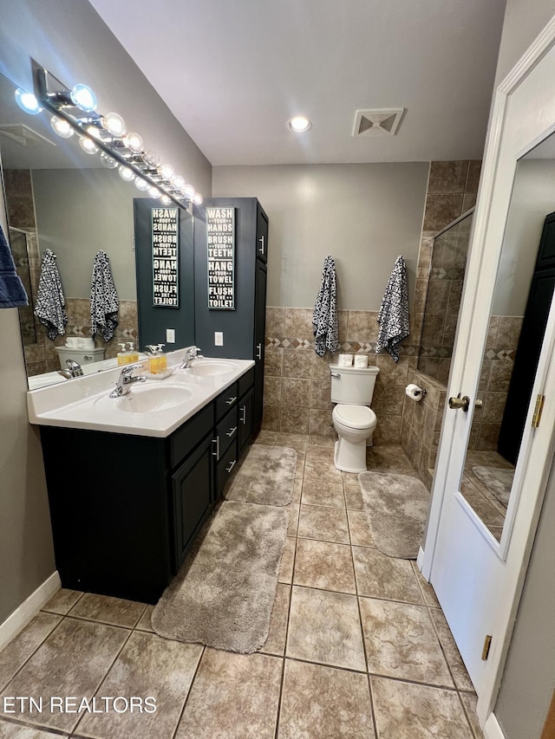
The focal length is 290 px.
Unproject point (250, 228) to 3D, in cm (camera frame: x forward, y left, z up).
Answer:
(238, 22, 116)

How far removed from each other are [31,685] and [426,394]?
2.70 meters

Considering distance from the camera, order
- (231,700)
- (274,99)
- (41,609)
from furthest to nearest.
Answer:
1. (274,99)
2. (41,609)
3. (231,700)

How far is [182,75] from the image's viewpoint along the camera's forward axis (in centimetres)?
167

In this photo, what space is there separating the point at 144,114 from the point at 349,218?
68.6 inches

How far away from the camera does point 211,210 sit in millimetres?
2389

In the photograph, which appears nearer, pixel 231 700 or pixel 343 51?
pixel 231 700

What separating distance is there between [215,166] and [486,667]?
361 cm

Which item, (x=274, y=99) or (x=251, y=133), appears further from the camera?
(x=251, y=133)

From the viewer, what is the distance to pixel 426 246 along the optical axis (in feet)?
8.66

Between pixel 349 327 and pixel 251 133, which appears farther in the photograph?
pixel 349 327

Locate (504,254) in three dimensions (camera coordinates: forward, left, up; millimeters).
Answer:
(1076, -843, 429)

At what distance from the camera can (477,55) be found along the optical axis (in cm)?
147

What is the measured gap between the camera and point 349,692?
3.35ft

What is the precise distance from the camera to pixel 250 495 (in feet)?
6.88

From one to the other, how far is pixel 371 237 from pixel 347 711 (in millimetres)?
2989

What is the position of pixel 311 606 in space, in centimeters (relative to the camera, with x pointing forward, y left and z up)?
(132, -16, -108)

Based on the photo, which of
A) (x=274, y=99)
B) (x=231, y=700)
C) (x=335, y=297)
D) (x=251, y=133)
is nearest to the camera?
(x=231, y=700)

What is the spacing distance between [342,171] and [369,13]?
131 centimetres

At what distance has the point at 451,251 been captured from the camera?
2414mm

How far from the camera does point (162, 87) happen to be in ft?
5.78

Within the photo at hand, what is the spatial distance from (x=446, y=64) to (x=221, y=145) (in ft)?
5.29

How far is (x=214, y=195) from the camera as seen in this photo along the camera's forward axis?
278 cm
